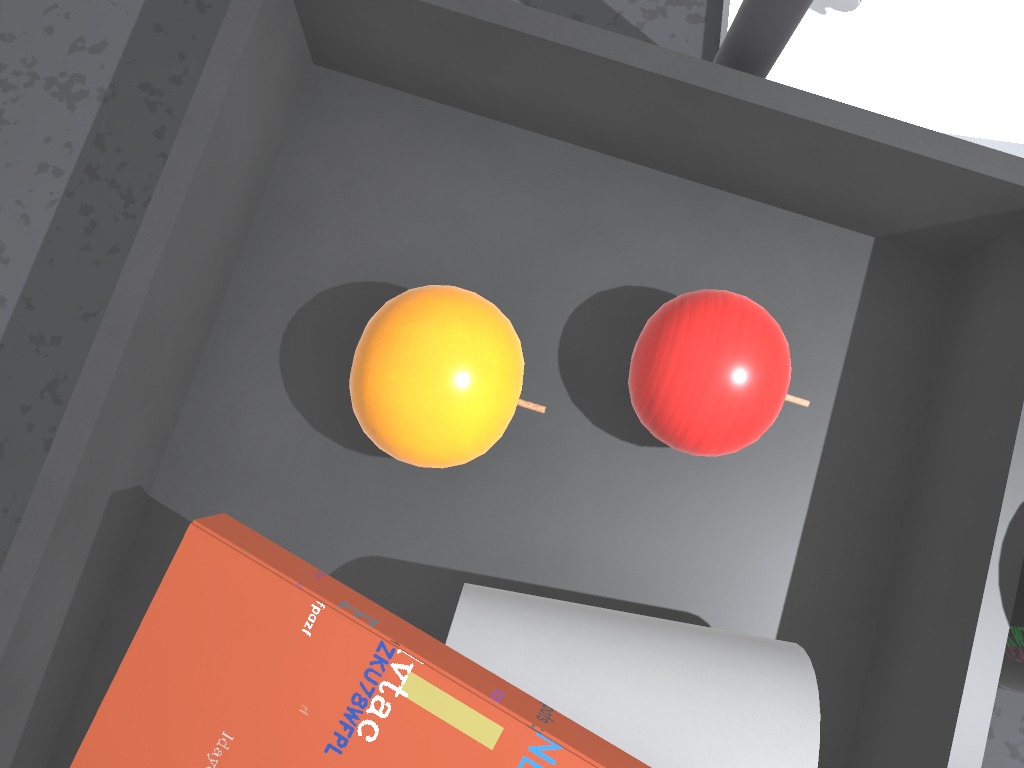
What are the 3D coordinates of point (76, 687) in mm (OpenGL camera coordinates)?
(-159, -111, -352)

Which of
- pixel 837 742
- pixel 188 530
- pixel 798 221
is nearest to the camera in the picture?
pixel 188 530

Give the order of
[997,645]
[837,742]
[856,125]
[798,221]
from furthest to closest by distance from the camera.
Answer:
1. [798,221]
2. [837,742]
3. [856,125]
4. [997,645]

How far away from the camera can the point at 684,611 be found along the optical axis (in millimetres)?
366

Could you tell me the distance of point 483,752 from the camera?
259 millimetres

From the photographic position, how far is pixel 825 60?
15.73 inches

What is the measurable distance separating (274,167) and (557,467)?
0.17m

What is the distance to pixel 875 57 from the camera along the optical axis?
0.40m

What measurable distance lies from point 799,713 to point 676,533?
0.328ft

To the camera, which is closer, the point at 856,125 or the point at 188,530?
the point at 188,530

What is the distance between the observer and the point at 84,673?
35.2cm

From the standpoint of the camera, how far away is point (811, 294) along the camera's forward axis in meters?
0.39

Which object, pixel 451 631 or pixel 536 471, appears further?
pixel 536 471

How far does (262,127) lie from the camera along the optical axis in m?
0.36

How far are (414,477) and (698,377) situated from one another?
0.385 ft

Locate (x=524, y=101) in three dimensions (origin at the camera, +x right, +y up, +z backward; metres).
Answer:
(0.005, 0.110, -0.375)

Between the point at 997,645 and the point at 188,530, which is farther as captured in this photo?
the point at 997,645

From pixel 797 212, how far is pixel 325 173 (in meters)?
0.19

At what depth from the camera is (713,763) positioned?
10.74 inches

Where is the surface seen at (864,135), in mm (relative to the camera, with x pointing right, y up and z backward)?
(120, 84, -327)

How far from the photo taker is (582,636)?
0.967ft

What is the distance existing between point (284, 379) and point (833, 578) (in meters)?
0.23

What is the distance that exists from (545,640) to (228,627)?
93 millimetres
